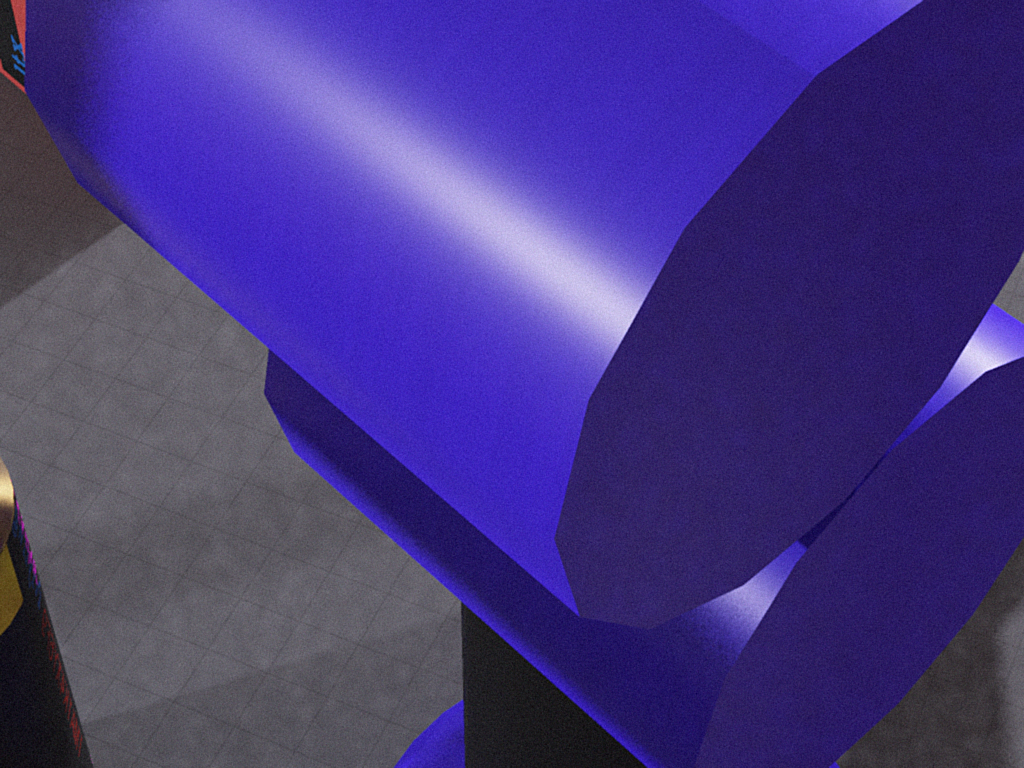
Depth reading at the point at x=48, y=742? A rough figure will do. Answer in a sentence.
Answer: The distance from the camera to the point at x=48, y=742 is 44 cm.
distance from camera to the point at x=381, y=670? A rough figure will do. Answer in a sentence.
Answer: From the viewpoint of this photo, the point at x=381, y=670 is 53 cm away.
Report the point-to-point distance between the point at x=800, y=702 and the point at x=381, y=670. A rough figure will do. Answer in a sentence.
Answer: The point at x=800, y=702 and the point at x=381, y=670 are 23 cm apart.
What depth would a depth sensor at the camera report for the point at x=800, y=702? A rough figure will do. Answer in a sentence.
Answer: Relative to the camera, the point at x=800, y=702 sits at a depth of 31 cm.
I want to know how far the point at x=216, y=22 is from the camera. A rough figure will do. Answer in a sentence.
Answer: The depth of the point at x=216, y=22 is 23 cm.
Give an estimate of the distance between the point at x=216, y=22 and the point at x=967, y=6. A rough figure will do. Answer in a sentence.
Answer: From the point at x=216, y=22 to the point at x=967, y=6 it is 8 cm.
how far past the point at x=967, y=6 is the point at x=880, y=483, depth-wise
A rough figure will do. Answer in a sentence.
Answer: The camera's distance to the point at x=880, y=483 is greater than its distance to the point at x=967, y=6 by 7 cm.
